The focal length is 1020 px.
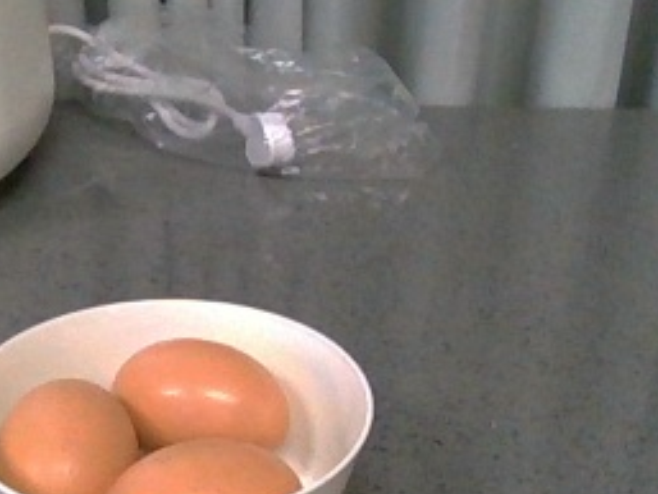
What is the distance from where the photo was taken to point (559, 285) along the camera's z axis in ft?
1.578

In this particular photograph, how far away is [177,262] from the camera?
483 millimetres

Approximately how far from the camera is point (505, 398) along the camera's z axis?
15.17 inches

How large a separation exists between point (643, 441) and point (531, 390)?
46 mm

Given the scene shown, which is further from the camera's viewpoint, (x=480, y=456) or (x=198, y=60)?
(x=198, y=60)

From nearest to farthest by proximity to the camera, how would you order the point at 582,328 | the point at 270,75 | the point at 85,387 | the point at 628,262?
1. the point at 85,387
2. the point at 582,328
3. the point at 628,262
4. the point at 270,75

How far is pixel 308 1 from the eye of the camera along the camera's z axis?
720 millimetres

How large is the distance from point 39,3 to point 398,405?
12.86 inches

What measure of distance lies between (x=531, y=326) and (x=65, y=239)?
0.744ft

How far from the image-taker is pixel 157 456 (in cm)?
26.5

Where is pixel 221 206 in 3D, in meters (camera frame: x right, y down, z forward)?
(-0.058, -0.021, 0.549)

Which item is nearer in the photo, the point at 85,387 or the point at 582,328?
the point at 85,387

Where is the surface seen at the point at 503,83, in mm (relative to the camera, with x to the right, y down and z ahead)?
(122, -115, 768)

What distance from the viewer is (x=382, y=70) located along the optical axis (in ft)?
2.101

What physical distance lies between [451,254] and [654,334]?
0.106 metres

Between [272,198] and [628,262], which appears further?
[272,198]

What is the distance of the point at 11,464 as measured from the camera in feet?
0.894

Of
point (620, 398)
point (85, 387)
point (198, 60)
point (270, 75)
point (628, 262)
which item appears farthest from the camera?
point (198, 60)

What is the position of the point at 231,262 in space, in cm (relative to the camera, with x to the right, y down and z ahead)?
(-4.7, 0.8, 48.6)

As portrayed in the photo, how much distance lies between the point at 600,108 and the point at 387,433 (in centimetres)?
45.0

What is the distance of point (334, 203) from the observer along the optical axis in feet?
1.836

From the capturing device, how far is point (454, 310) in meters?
0.451

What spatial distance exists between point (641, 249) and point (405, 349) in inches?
6.50
